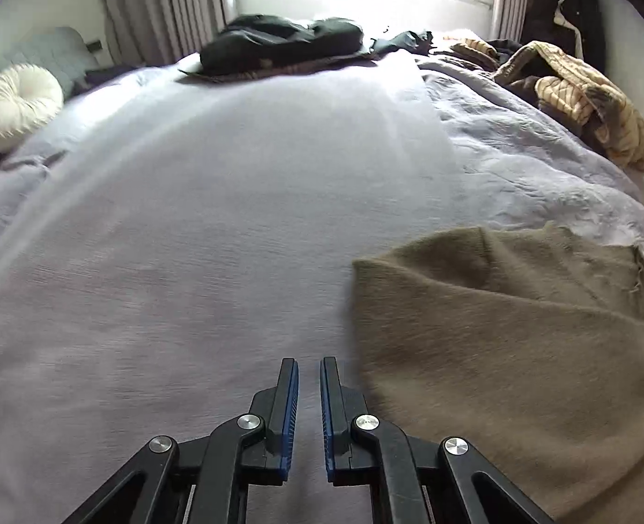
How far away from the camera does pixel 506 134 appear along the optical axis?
30.8cm

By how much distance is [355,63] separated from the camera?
0.46 m

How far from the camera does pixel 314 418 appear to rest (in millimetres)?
119

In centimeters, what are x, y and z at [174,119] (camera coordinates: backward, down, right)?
(-29.7, -18.5, -18.2)

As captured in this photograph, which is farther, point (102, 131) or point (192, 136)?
point (102, 131)

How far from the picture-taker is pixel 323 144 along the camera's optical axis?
24.8 cm

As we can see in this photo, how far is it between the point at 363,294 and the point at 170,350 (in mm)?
108

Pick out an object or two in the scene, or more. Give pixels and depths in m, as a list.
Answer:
- bed (168, 254): 0.165 m

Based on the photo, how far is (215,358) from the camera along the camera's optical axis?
13.1 cm

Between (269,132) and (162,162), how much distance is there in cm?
10.4

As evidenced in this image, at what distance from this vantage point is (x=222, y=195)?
198 millimetres

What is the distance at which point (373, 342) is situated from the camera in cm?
13.5

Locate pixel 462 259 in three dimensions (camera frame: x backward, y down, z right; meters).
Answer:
(-0.167, -0.003, 0.090)

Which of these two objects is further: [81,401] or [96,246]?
[96,246]

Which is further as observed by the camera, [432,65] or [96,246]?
[432,65]

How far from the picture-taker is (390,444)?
63mm

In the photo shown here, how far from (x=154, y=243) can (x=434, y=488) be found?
7.82 inches

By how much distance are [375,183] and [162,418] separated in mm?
214
